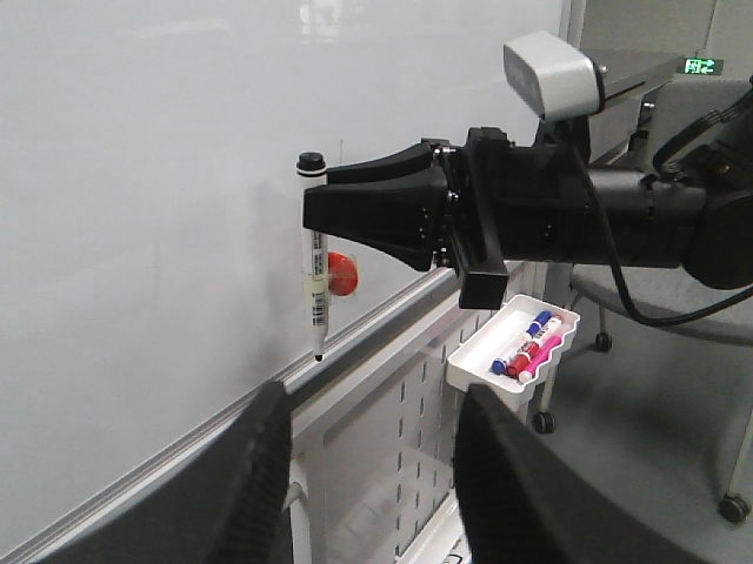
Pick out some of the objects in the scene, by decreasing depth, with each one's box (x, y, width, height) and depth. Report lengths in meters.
1. red marker: [506, 315, 56, 62], 0.658 m
2. blue marker: [489, 310, 64, 65], 0.635 m
3. white plastic tray: [446, 295, 134, 116], 0.627 m
4. whiteboard: [0, 0, 564, 555], 0.264 m

